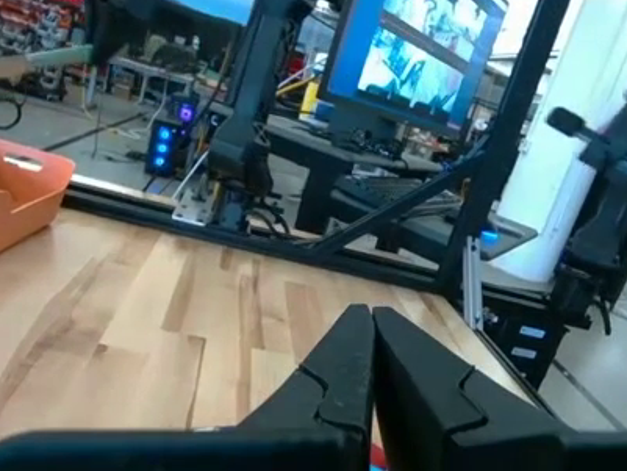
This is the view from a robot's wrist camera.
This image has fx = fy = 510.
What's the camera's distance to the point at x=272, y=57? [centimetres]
~66.8 centimetres.
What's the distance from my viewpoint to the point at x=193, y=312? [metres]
~0.459 metres.
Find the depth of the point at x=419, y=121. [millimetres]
~1239 millimetres.
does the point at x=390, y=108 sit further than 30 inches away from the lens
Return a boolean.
True
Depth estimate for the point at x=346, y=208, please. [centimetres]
~95.4 centimetres.
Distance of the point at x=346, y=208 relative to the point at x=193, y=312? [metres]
~0.536 metres.
